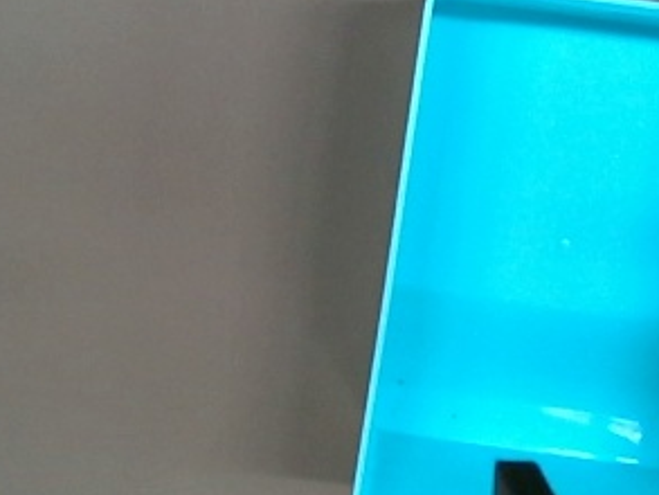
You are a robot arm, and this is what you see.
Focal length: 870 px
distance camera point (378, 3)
51.8 centimetres

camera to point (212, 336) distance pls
57.9 centimetres

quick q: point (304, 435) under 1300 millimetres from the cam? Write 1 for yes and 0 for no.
1

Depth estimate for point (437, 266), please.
55.9 centimetres

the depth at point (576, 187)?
54.2 centimetres

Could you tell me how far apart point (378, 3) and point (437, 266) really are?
16.9 centimetres

